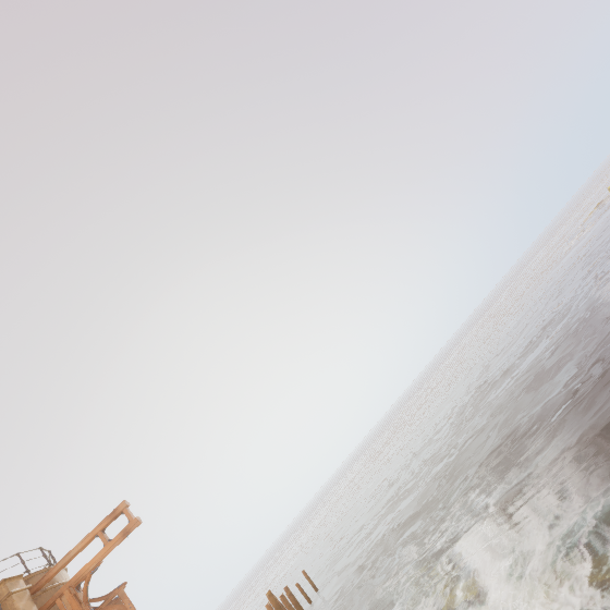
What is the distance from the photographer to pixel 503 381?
2116cm

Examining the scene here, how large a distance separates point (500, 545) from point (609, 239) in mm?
28752

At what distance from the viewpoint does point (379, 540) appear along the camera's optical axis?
18.4 m

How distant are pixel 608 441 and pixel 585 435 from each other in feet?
3.63

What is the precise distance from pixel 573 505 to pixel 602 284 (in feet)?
53.9

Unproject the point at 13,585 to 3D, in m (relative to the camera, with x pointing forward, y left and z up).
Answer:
(10.81, 9.03, -8.77)

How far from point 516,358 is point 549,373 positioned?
8676 millimetres

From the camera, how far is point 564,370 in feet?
44.4

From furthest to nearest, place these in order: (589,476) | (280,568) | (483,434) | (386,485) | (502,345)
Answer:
(280,568)
(502,345)
(386,485)
(483,434)
(589,476)

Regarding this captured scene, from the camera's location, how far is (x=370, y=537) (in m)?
20.7

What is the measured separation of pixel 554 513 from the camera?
6974 millimetres

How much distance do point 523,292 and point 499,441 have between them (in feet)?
169

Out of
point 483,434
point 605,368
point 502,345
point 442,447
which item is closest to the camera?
point 605,368

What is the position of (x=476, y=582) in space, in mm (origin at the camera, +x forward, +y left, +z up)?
(7136, -3734, -6050)

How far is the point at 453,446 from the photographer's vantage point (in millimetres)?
19926

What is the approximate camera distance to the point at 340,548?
26.7 m

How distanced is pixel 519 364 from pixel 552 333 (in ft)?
9.02

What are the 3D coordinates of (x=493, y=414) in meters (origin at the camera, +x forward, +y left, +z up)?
(17.60, -9.93, -5.81)

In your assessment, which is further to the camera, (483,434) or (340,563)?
(340,563)

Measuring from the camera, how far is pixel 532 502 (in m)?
8.13

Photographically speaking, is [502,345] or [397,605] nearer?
[397,605]

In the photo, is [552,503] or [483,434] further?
[483,434]

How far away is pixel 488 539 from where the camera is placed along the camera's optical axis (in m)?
8.79
